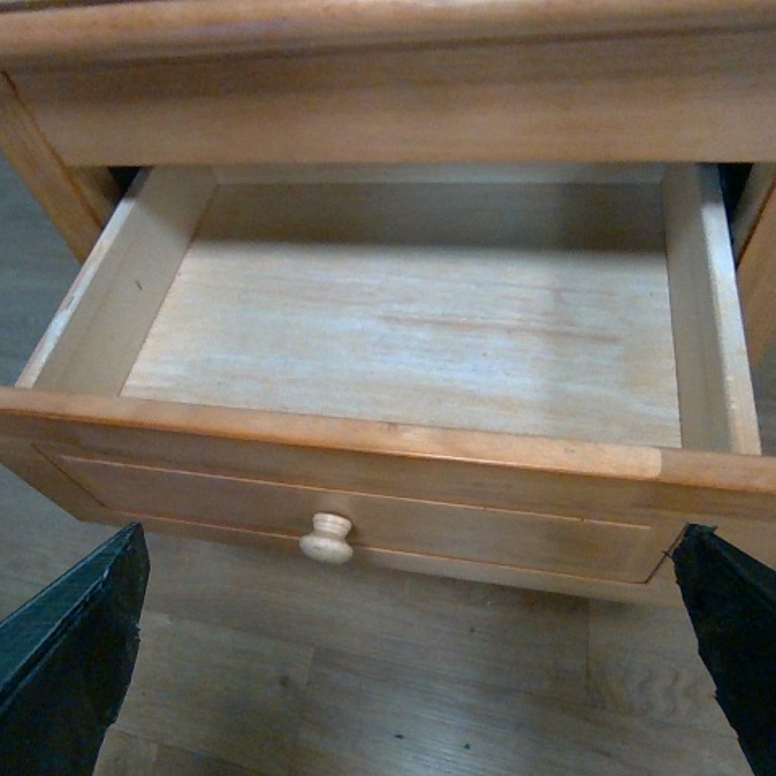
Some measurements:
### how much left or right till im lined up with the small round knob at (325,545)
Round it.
For the small round knob at (325,545): 2 cm to the left.

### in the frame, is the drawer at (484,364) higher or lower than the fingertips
The drawer at (484,364) is higher in the frame.

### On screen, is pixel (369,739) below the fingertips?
Yes.

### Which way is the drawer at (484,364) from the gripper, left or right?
Pretty sure it's right.

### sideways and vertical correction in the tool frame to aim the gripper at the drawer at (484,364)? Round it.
To line the gripper up with the drawer at (484,364) in its own frame, it should move 7 cm to the right and 11 cm down.

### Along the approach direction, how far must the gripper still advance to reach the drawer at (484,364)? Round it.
27 cm in the pointing direction.

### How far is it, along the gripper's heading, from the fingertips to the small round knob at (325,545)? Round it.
14 cm.

